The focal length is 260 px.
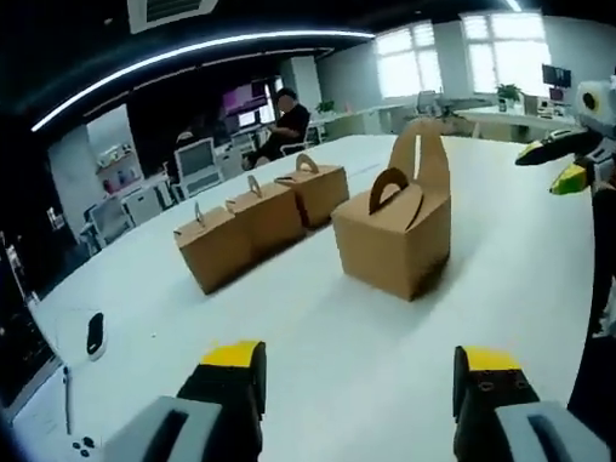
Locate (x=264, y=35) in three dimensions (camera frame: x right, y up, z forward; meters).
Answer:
(-0.868, 3.150, 3.266)

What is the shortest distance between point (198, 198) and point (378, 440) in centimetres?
99.4

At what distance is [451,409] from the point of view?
129 mm

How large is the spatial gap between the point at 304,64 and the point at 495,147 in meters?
6.29

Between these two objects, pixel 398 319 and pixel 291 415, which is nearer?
pixel 291 415

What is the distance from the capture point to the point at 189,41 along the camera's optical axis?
8.536 feet

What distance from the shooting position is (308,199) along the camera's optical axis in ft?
1.38

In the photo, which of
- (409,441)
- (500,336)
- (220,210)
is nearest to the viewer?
(409,441)

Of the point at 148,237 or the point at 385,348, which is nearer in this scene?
the point at 385,348

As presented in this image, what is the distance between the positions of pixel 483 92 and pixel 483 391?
196.42 inches

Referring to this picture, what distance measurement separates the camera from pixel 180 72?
3.90 metres

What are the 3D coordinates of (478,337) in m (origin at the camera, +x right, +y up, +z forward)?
(0.143, -0.095, 0.172)

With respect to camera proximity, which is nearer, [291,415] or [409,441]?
[409,441]

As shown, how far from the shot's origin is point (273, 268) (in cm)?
36.6

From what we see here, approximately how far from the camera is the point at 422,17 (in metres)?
3.20

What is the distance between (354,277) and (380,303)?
55mm

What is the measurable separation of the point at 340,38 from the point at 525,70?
12.882 feet

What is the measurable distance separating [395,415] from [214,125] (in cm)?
571.2

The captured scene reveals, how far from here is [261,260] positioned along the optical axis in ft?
1.30

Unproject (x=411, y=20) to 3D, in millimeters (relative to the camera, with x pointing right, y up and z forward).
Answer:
(1766, 4134, 3403)

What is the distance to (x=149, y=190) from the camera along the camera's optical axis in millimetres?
2616

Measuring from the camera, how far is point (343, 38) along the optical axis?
14.776 ft

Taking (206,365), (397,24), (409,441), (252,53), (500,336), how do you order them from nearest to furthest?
(206,365), (409,441), (500,336), (397,24), (252,53)
